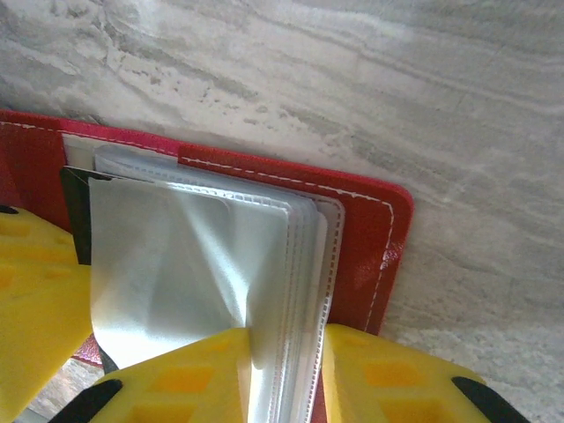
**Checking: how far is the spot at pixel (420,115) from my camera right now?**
0.07 m

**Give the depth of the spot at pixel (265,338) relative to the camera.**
0.09 m

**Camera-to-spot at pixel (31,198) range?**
0.12 m

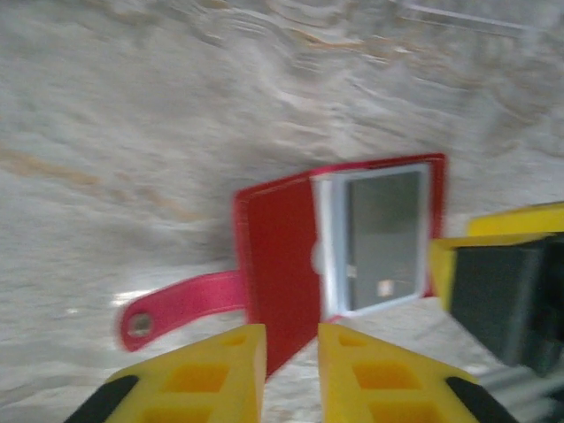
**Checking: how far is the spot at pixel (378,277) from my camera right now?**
0.23 m

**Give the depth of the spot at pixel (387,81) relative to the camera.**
0.21 m

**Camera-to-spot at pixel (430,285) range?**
0.25 m

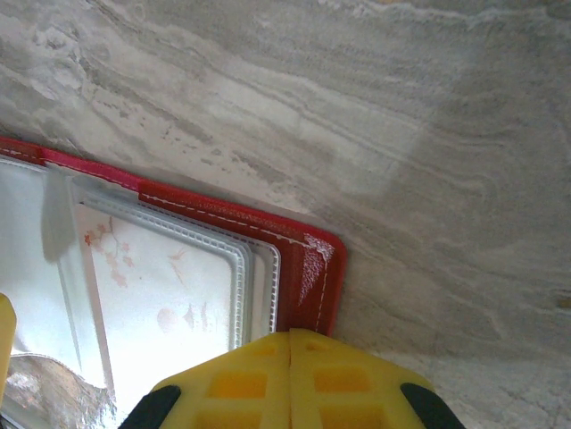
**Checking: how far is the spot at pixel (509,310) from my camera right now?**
0.07 m

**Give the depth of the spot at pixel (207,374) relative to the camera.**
0.07 m

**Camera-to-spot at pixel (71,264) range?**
0.11 m

